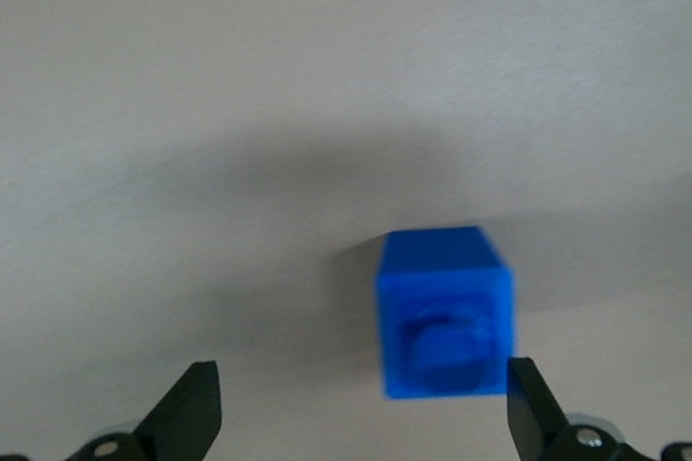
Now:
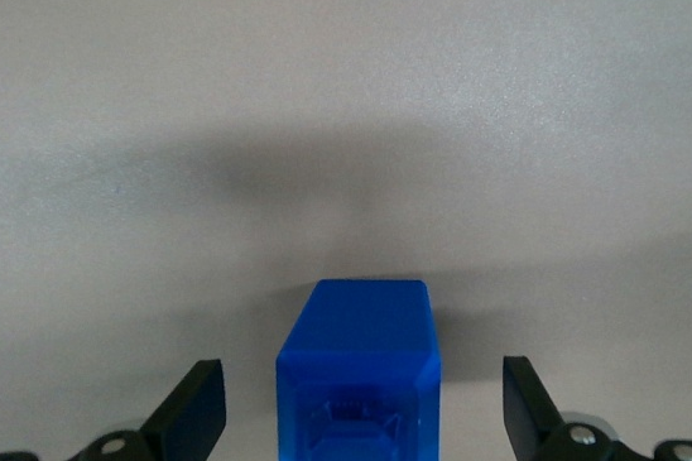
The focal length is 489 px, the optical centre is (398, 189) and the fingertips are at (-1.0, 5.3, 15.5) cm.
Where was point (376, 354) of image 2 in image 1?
[459, 272]
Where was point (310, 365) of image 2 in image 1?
[405, 286]
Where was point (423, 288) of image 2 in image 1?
[483, 230]
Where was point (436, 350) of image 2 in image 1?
[506, 268]
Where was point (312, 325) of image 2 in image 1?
[395, 259]
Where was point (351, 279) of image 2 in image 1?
[416, 229]
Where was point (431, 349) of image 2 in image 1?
[501, 267]
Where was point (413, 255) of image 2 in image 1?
[467, 208]
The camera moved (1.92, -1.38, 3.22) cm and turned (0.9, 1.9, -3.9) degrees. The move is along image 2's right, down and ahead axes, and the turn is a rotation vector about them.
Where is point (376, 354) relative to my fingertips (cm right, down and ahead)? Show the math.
Same point in image 1: (459, 272)
Lens distortion: small
Without the rotation = (459, 272) rotated by (-0.9, -1.9, 3.9) degrees = (437, 283)
Shift in y = 283 - 354 = -71 px
Pixels from centre = 283 - 189 = 94 px
Depth = (focal length * move down - pixels from centre * move ahead) / shift = (489 * (-1.38) - 94 * 3.22) / (-71) = (-674.82 - 302.68) / (-71) = -977.5 / (-71) = 13.8 cm
Right of the camera = (x - centre x) * depth / focal length = (376 - 398) * 13.8 / 489 = -0.6 cm
Down from the camera = (y - centre y) * depth / focal length = (354 - 189) * 13.8 / 489 = 4.7 cm
Offset = (right, down, depth) - fingertips = (-0.6, 4.7, 13.8) - (-1.0, 5.3, 15.5) = (0.4, -0.6, -1.7) cm
Between the fingers? yes
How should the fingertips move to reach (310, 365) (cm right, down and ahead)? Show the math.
Same point in image 1: (405, 286)
Lens distortion: small
Without the rotation = (405, 286) rotated by (-0.9, -1.9, 3.9) degrees = (382, 294)
Shift in x = 382 - 310 = 72 px
Pixels from centre = 382 - 398 = -16 px
Depth = (focal length * move right - pixels from centre * move ahead) / shift = (489 * 1.92 - (-16) * 3.22) / 72 = (938.88 - (-51.52)) / 72 = 990.4 / 72 = 13.8 cm
Right of the camera = (x - centre x) * depth / focal length = (310 - 398) * 13.8 / 489 = -2.5 cm
Down from the camera = (y - centre y) * depth / focal length = (365 - 189) * 13.8 / 489 = 5.0 cm
Offset = (right, down, depth) - fingertips = (-2.5, 5.0, 13.8) - (-1.0, 5.3, 15.5) = (-1.5, -0.3, -1.7) cm
Between the fingers? yes
